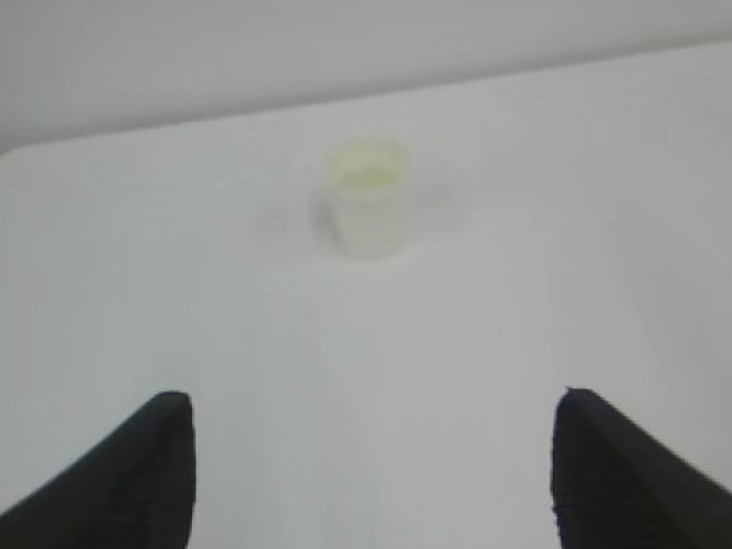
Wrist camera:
Calculate the distance from the spot at pixel (347, 303) to the spot at pixel (731, 251). I need it in mm. -> ~271 mm
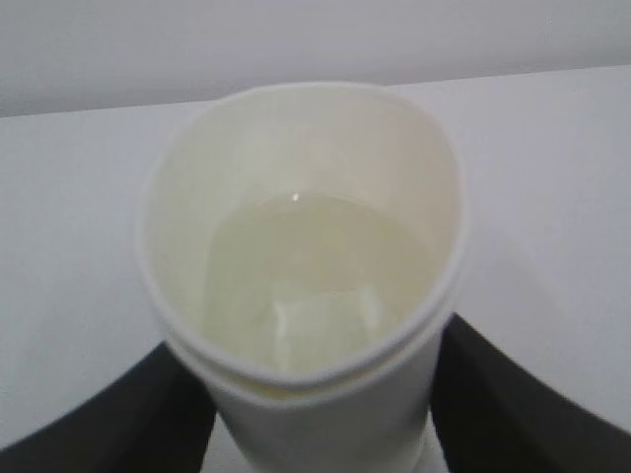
Calculate the distance from the spot at pixel (603, 221) to the spot at pixel (595, 441). I need it in mm. -> ~192 mm
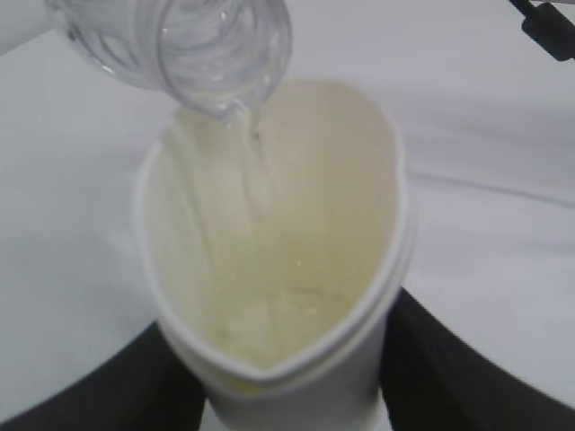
Calculate the distance from the spot at pixel (5, 373) to the spot at pixel (547, 368). I need it in mm. -> ~221 mm
